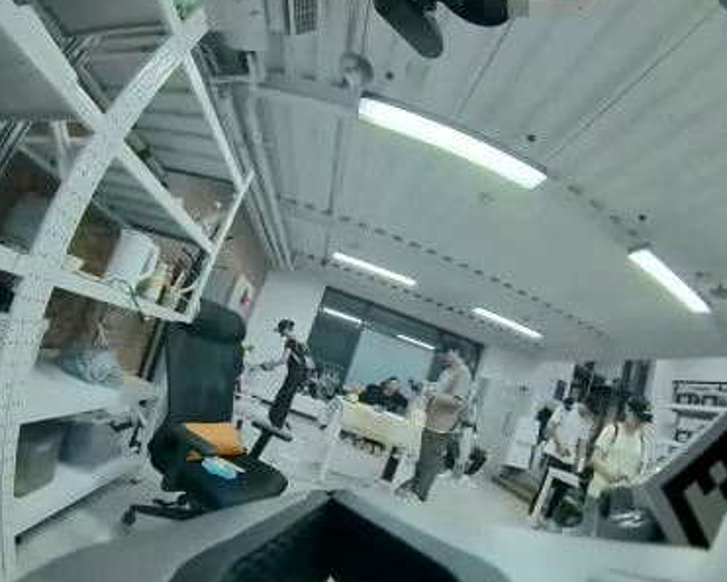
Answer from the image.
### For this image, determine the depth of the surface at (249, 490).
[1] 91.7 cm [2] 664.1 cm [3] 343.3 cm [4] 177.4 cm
[1] 91.7 cm

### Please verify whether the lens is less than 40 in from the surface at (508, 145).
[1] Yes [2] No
[2] No

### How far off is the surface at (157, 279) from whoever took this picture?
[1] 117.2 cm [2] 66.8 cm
[1] 117.2 cm

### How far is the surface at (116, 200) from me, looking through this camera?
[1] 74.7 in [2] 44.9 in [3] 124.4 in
[2] 44.9 in

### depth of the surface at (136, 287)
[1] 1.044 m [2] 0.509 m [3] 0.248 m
[1] 1.044 m

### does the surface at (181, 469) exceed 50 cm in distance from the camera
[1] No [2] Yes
[2] Yes

